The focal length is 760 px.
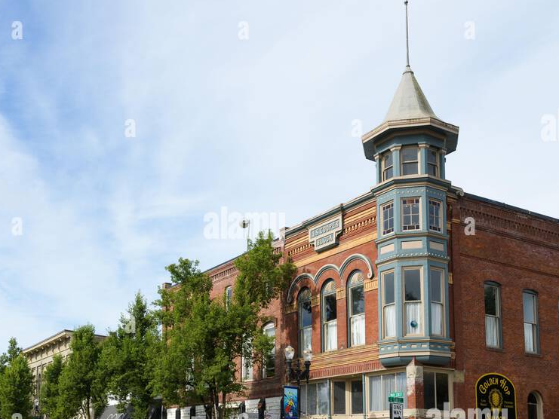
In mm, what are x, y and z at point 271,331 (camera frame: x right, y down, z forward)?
(-376, 6100, 37470)

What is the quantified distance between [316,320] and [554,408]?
10.7 m

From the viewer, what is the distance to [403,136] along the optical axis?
3060cm

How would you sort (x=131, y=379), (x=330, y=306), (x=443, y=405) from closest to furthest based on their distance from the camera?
1. (x=443, y=405)
2. (x=330, y=306)
3. (x=131, y=379)

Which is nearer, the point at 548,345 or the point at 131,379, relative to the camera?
the point at 548,345

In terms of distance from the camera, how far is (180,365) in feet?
111

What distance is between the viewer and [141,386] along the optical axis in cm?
4475

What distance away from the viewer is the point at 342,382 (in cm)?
3231

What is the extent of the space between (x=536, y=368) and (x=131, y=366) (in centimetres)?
2384

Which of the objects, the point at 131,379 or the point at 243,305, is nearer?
the point at 243,305

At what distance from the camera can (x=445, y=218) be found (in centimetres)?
2997

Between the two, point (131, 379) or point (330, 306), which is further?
point (131, 379)

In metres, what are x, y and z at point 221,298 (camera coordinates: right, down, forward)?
(-3.06, 4.71, 39.64)

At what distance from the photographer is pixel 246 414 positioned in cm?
3756

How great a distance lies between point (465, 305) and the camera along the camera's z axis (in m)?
29.7

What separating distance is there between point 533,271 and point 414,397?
8838mm

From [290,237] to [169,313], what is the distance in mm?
7095

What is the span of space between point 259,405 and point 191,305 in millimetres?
5952

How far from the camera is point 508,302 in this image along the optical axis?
31.5 m

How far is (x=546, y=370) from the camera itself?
1259 inches

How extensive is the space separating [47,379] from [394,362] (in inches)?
1873

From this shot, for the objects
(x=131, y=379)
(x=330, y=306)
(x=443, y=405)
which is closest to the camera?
(x=443, y=405)

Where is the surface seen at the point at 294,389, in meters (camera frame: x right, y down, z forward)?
(0.60, 7.09, 29.56)
